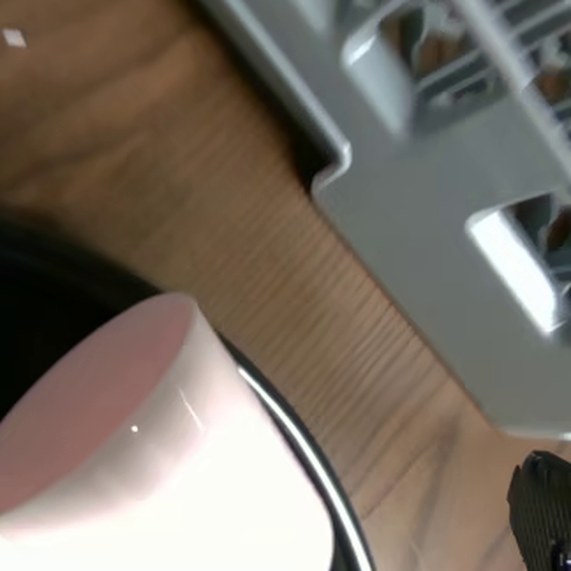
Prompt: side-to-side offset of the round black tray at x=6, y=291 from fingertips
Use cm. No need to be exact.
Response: 7 centimetres to the left

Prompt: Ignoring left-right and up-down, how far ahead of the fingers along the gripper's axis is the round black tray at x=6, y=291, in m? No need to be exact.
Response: 0.09 metres

